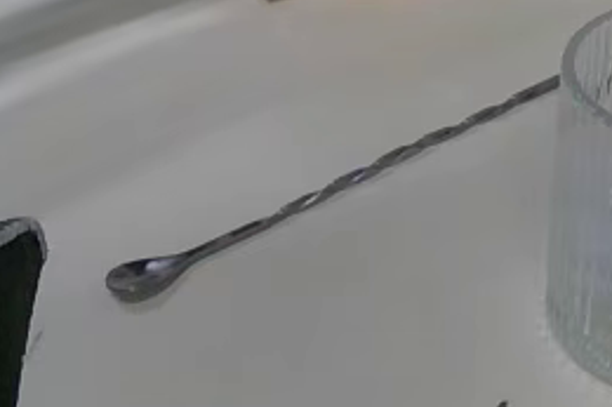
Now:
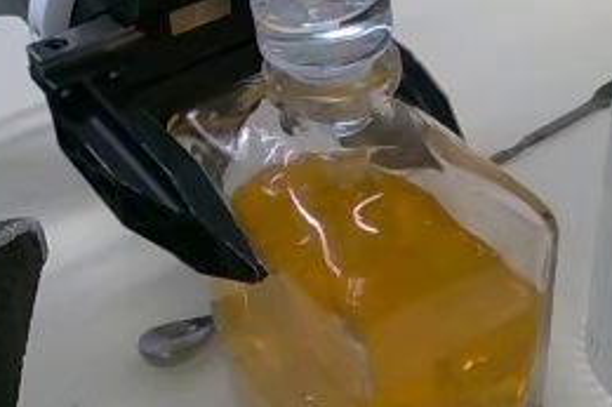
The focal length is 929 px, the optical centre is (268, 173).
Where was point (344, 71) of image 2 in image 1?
moved
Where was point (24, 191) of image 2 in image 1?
[19, 129]
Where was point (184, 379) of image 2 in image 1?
[145, 314]
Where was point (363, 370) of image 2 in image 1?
moved
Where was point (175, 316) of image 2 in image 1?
[145, 253]
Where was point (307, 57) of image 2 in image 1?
moved
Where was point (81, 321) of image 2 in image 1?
[55, 254]
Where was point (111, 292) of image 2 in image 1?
[87, 228]
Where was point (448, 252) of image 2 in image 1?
moved
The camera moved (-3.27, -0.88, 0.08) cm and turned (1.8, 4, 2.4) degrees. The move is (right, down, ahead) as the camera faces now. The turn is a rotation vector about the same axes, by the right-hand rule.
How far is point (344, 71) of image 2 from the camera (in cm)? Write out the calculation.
Same point in image 1: it moved, so can't triangulate
Depth by eye ≈ 18.7 cm
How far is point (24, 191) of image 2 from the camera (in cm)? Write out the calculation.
Same point in image 1: (19, 129)
Lens distortion: small
Without the rotation = (19, 129) rotated by (-1.8, -4, -2.4) degrees = (-53, 170)
Shift in x = -53 - 24 = -77 px
Pixels from centre = -53 - 268 = -321 px
Depth = (focal length * move right - pixels from centre * move ahead) / shift = (929 * (-3.27) - (-321) * 0.08) / (-77) = (-3037.83 - (-25.68)) / (-77) = -3012.15 / (-77) = 39.1 cm
